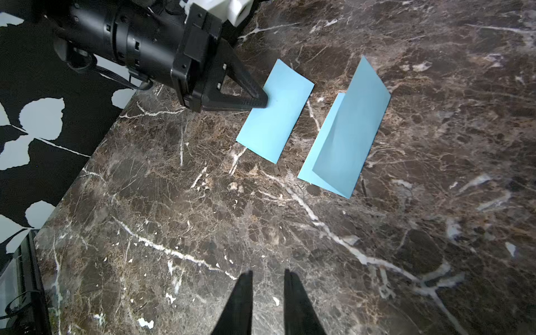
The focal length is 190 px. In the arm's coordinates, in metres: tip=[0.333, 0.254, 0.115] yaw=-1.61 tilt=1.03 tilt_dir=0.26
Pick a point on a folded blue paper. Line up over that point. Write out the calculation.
Folded blue paper: at (275, 115)
Where the gripper would land: (314, 280)
Error right in the picture ≈ -0.021 m
Error up in the picture ≈ 0.170 m
Picture right, in the arm's axes = (cos(yaw), sin(yaw)) = (cos(-1.61), sin(-1.61)) = (-0.039, -0.999)
Picture up, in the arm's axes = (-sin(yaw), cos(yaw)) = (0.999, -0.039)
Move = error right × picture right + error up × picture up = -0.021 × (-0.039, -0.999) + 0.170 × (0.999, -0.039) = (0.171, 0.014) m
Goal = tip + move = (0.333, 0.254) + (0.171, 0.014) = (0.504, 0.268) m
Length of the move = √(0.171² + 0.014²) = 0.172 m
Already lined up (within 0.02 m)? 0.172 ≥ 0.02, so no
